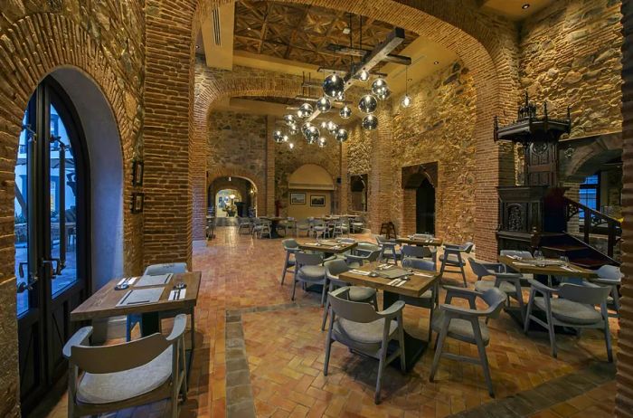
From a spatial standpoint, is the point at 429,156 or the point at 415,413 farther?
the point at 429,156

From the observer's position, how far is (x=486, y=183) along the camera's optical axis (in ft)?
20.4

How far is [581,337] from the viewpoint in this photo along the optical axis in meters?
2.94

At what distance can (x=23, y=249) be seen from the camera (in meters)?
1.96

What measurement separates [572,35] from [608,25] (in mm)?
519

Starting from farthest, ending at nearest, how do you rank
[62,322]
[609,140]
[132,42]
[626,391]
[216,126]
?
[216,126] > [609,140] > [132,42] > [62,322] > [626,391]

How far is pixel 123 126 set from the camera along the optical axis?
9.43ft

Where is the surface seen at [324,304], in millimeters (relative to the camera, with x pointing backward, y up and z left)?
(-3773, -1309, -105)

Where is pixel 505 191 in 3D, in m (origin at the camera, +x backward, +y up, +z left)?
(-5.66, 0.36, -3.90)

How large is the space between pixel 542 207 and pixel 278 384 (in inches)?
219

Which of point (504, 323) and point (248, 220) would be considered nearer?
point (504, 323)

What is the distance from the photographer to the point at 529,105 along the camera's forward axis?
206 inches

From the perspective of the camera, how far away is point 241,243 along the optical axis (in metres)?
8.97

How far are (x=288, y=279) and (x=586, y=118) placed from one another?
6.32m

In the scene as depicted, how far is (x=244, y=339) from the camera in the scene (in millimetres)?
2832

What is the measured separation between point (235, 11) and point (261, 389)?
6.81 meters

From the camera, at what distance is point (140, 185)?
11.0 feet

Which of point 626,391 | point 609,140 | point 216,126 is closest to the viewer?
point 626,391

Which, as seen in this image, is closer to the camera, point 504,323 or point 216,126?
point 504,323

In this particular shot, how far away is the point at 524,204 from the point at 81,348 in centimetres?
657

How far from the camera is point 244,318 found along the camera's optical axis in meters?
3.34

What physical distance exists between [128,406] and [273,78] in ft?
28.1

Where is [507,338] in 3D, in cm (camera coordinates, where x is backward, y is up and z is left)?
(-290, -137, -202)
